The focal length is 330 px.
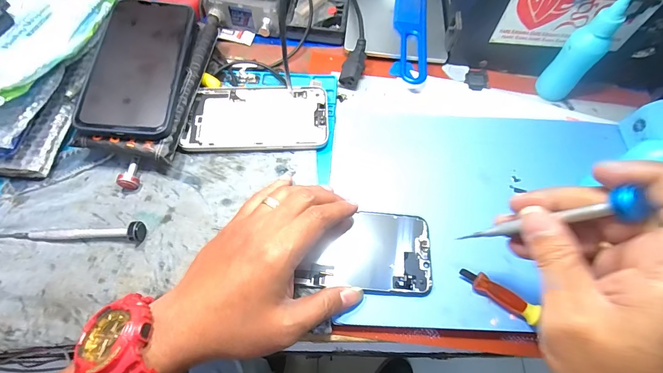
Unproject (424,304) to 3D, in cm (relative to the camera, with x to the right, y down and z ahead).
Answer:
(7.5, 9.6, 27.0)

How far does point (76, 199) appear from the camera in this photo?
302 mm

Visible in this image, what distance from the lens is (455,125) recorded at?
0.36 m

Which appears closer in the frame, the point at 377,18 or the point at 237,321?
the point at 237,321

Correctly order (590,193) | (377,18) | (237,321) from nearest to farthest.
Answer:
(590,193) → (237,321) → (377,18)

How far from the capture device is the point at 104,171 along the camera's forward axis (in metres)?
0.32

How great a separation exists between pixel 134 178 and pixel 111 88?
86mm

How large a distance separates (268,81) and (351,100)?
93 millimetres

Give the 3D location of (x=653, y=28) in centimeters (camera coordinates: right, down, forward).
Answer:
(30.8, -15.1, 31.7)

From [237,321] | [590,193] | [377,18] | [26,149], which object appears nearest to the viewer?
[590,193]

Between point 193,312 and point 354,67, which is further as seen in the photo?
point 354,67

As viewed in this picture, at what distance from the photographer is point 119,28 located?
0.33m

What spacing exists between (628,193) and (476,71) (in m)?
0.27

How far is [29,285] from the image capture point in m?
0.27

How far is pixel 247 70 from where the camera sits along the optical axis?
365 millimetres

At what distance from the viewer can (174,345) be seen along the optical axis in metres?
0.21

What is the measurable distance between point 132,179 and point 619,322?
1.145 feet

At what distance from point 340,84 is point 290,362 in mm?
855

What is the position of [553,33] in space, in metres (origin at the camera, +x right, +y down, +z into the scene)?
(0.226, -0.157, 0.338)

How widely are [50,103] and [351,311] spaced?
342 mm

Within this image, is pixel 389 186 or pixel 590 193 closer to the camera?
pixel 590 193

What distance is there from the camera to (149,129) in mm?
302

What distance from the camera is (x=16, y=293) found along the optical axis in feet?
0.87
